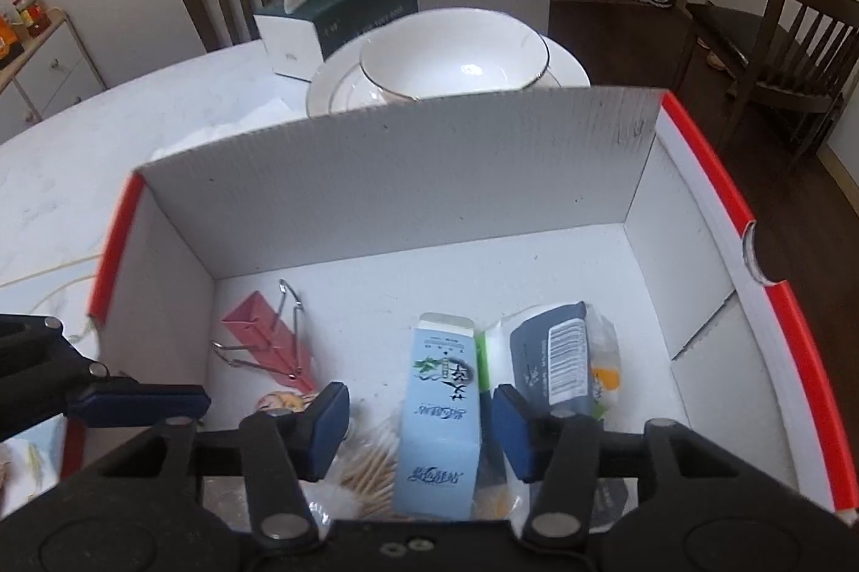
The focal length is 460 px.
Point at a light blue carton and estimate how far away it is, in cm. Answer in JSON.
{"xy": [440, 415], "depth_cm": 17.6}
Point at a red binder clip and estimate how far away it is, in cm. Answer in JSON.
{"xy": [276, 348], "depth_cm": 21.1}
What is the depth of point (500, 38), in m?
0.273
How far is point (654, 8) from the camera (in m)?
1.919
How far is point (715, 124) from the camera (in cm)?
140.2
